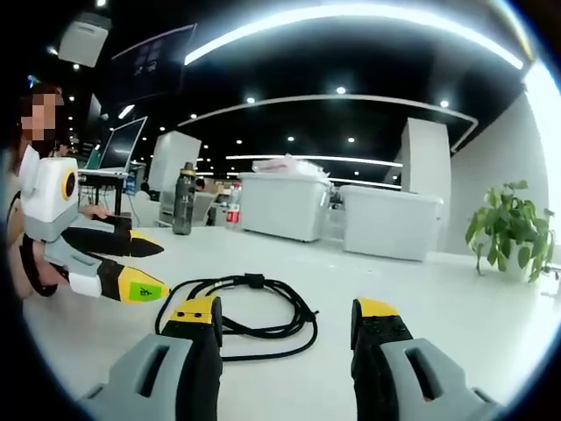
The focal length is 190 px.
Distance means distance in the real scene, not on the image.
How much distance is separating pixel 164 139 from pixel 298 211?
5.060 m

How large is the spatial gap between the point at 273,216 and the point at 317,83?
273.6 centimetres

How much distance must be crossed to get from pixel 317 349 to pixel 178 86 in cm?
418.5

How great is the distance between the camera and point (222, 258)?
0.400 m

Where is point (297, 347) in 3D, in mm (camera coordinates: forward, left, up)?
(143, -7, -131)

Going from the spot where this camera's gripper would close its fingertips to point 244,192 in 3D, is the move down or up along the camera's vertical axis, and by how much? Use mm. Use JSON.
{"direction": "up", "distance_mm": 141}

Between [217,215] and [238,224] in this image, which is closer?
[238,224]

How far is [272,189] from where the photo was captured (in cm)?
80.1

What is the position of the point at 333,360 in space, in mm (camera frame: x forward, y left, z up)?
(126, -39, -136)

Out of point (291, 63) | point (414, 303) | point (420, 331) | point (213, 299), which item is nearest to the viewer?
point (213, 299)

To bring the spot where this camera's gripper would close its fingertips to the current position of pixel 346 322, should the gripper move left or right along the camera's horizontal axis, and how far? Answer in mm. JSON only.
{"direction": "right", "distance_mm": 59}

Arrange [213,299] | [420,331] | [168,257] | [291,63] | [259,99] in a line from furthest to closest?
[259,99]
[291,63]
[168,257]
[420,331]
[213,299]

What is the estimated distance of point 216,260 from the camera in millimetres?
379

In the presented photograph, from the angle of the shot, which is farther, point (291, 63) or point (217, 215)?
point (217, 215)

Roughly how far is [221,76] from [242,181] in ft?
9.523

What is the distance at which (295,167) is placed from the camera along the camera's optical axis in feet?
2.504

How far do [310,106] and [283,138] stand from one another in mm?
1558

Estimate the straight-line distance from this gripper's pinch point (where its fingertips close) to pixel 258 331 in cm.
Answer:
7.8

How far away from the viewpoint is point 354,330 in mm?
80

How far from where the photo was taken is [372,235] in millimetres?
617

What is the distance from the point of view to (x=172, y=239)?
1.518 feet

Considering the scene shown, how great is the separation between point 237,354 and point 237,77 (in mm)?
3524

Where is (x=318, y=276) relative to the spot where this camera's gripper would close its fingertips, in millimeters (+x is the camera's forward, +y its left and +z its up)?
(241, -47, -83)

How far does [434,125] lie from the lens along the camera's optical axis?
7.007ft

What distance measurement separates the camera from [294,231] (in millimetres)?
774

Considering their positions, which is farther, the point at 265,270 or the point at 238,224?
the point at 238,224

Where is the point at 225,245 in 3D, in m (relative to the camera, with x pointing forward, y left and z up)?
(0.528, 0.194, -0.103)
